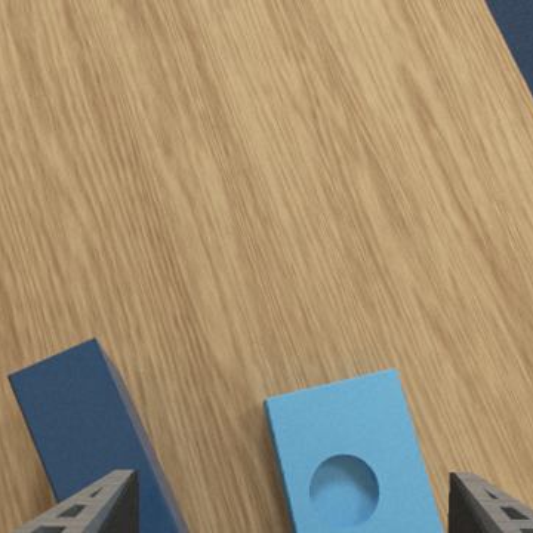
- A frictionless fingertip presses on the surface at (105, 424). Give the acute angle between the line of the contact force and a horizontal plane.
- about 90°
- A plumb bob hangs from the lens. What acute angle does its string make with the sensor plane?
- about 71°
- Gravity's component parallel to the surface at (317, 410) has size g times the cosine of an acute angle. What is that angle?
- about 90°
